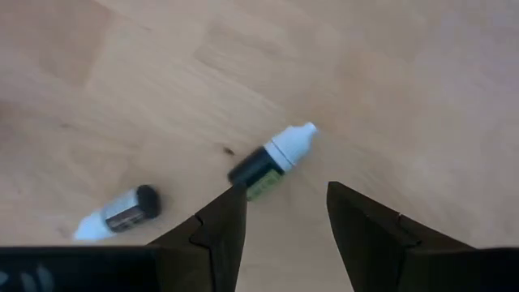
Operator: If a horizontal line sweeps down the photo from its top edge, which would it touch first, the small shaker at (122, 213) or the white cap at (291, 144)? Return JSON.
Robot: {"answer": "the white cap"}
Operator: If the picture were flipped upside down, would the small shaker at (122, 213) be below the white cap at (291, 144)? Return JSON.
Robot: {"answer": "no"}
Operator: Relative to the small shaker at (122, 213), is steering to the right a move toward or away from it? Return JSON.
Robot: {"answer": "away from"}
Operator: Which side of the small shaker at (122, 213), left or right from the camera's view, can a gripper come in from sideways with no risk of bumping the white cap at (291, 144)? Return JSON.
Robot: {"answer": "left"}
